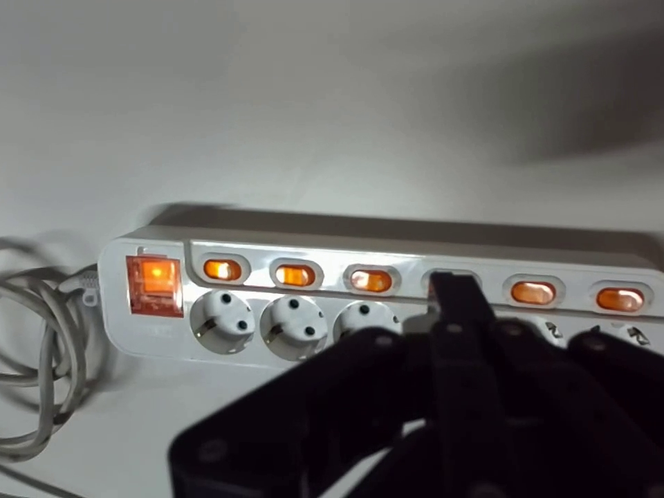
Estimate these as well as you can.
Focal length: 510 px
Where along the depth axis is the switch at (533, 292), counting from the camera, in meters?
0.251 m
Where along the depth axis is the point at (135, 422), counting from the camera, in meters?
0.370 m
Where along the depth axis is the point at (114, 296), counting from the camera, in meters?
0.300 m
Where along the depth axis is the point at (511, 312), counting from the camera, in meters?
0.254 m
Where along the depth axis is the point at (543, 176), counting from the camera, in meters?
0.271 m
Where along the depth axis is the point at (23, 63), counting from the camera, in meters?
0.316 m
